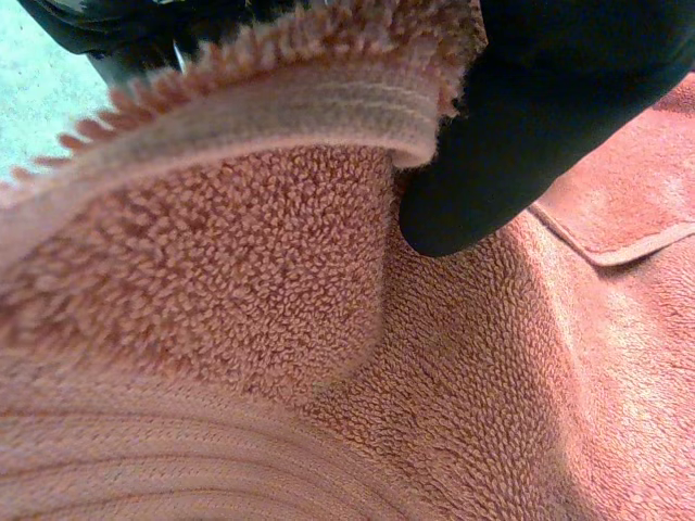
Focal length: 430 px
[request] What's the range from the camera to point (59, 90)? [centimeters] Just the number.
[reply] 54.0
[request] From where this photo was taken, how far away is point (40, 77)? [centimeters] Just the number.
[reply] 52.9
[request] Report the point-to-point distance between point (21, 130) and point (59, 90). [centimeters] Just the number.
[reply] 7.0
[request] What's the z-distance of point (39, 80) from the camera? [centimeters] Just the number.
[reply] 52.9
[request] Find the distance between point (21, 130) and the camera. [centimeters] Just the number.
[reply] 53.9
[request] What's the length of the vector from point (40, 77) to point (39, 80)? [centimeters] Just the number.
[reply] 0.4
